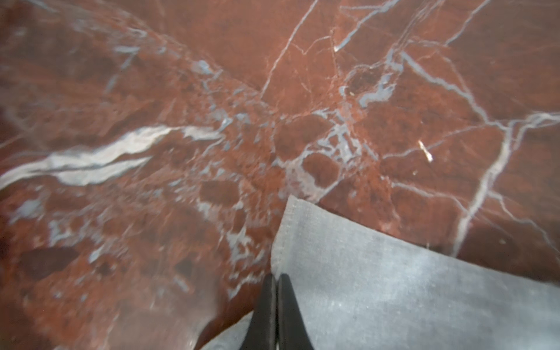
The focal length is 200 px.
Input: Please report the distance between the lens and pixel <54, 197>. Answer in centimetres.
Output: 9.8
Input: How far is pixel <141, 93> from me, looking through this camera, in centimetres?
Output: 10.2
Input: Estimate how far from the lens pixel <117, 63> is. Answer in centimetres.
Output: 10.2
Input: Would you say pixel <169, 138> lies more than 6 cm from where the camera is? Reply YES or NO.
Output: YES
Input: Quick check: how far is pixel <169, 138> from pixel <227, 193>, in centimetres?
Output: 4.1
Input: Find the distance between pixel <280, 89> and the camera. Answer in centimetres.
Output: 10.6
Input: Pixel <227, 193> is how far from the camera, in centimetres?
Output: 10.2
